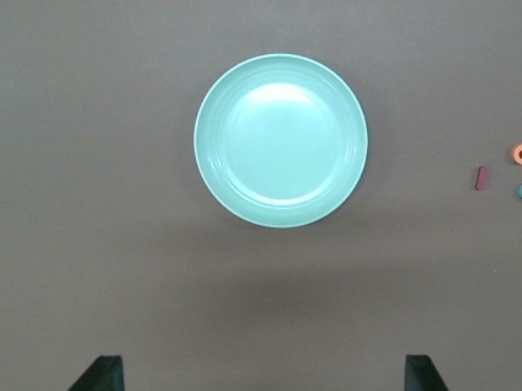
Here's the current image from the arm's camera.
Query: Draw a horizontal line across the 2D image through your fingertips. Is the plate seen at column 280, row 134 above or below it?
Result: Above
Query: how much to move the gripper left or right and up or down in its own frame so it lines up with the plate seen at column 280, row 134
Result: 0.8 centimetres to the left and 8.8 centimetres up
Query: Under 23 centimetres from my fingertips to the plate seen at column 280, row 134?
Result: No
